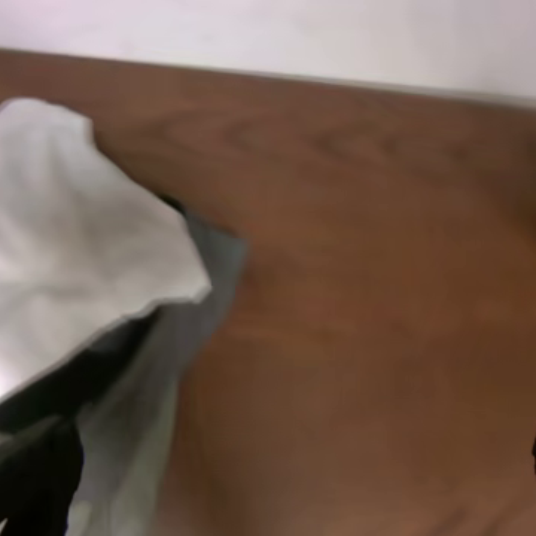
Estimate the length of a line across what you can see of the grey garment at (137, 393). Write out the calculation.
Physical span ≈ 25.9 cm
Endpoints: (82, 497), (224, 232)
Span in pixels = √((224 - 82)² + (497 - 232)²) = 301 px
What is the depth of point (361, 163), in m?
0.610
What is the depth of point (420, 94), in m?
0.693
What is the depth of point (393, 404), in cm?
49.1
